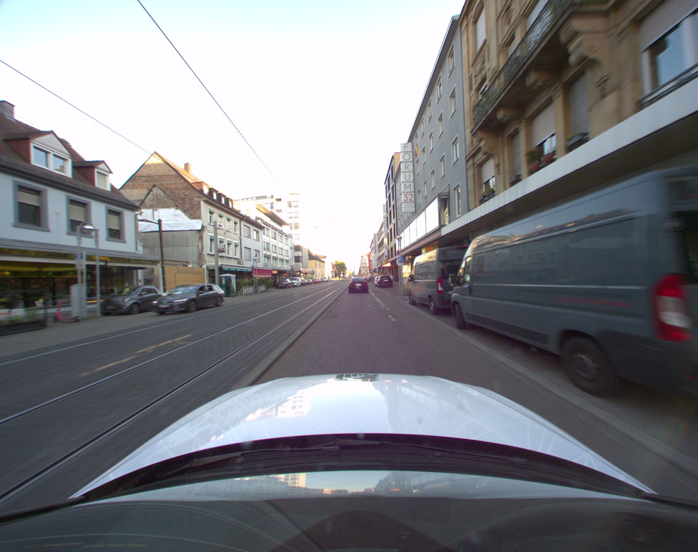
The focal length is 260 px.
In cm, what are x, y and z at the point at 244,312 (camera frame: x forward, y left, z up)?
(1181, 494, -170)

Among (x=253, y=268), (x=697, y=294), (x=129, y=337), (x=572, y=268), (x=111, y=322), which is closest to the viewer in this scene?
(x=697, y=294)

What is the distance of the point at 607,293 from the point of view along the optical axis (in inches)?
112

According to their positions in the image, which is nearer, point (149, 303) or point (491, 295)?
point (491, 295)

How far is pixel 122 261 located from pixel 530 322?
2120 cm

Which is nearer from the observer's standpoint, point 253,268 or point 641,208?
point 641,208

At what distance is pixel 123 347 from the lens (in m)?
6.05

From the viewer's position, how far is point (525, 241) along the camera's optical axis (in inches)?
167

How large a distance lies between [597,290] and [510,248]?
179 cm

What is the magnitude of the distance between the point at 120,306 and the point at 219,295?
4634 mm

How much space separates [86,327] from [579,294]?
15.4 m

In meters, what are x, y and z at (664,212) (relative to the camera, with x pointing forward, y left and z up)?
(2.49, -2.96, 0.58)

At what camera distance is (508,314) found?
15.7ft

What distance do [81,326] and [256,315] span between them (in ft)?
24.0

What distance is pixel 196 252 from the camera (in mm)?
27556

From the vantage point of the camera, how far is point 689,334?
2.41 m

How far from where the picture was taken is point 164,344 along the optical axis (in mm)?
6164

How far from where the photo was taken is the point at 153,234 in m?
27.7

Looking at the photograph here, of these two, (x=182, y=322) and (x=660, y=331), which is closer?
(x=660, y=331)

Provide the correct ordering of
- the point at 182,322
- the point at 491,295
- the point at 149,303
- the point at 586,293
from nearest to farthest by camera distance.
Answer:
the point at 586,293 → the point at 491,295 → the point at 182,322 → the point at 149,303

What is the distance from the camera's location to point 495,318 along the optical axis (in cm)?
525

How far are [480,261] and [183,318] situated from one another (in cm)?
1133

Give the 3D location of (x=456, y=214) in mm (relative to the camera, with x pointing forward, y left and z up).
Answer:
(17331, -6809, 3954)
